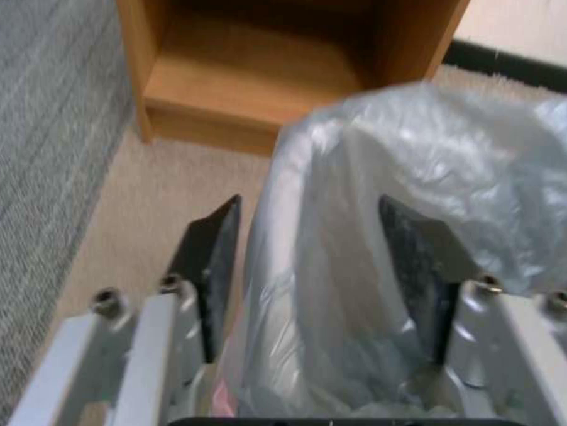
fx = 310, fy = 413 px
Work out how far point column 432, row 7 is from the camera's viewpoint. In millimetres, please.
391 millimetres or so.
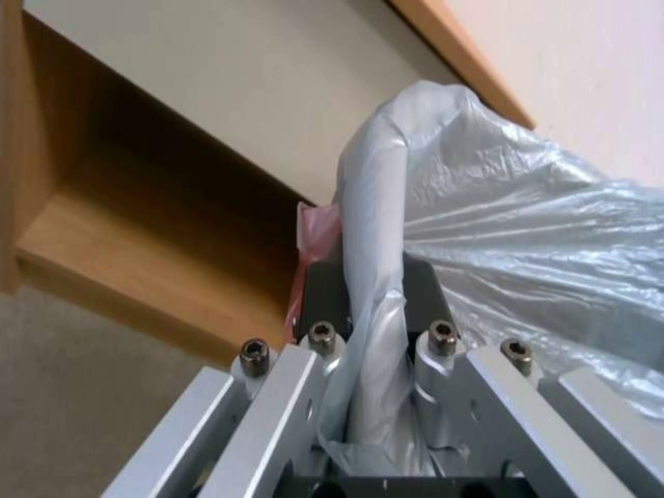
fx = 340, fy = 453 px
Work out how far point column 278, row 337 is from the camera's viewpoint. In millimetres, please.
499 millimetres or so.
